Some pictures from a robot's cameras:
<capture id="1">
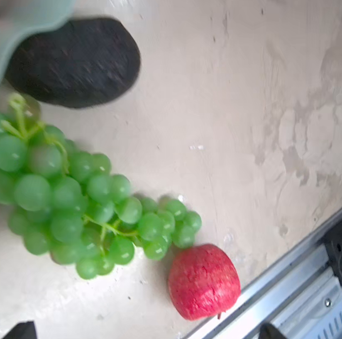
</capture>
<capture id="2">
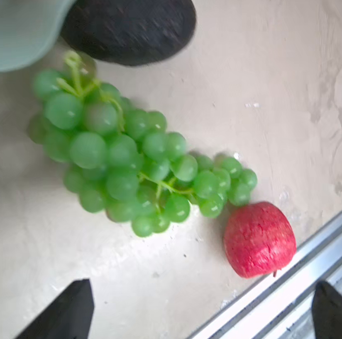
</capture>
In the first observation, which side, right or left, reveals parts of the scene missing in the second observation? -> right
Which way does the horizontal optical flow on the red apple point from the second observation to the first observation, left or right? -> left
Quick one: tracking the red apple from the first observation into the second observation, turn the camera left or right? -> right
